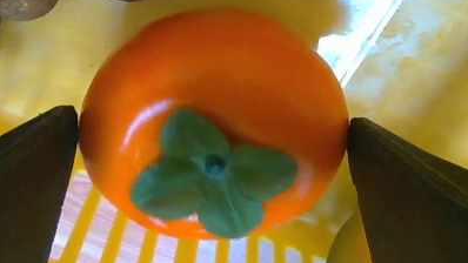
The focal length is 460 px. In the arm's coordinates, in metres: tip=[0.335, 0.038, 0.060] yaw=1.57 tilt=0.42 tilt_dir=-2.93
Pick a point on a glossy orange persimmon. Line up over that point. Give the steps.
Glossy orange persimmon: pixel (227, 65)
Where the gripper would land: (210, 121)
Error right in the image ≈ 0.005 m
Error up in the image ≈ 0.025 m
Image right, in the arm's axes = (cos(yaw), sin(yaw)) = (cos(1.57), sin(1.57)) = (0.001, 1.000)
Image up, in the arm's axes = (-sin(yaw), cos(yaw)) = (-1.000, 0.001)
Move = error right * image right + error up * image up = 0.005 * (0.001, 1.000) + 0.025 * (-1.000, 0.001) = (-0.025, 0.005) m
Target = tip + move = (0.335, 0.038) + (-0.025, 0.005) = (0.310, 0.043) m
Length of the move = sqrt((-0.025)^2 + 0.005^2) = 0.025 m
Lined up already (within 0.02 m)? 0.025 >= 0.02, so no
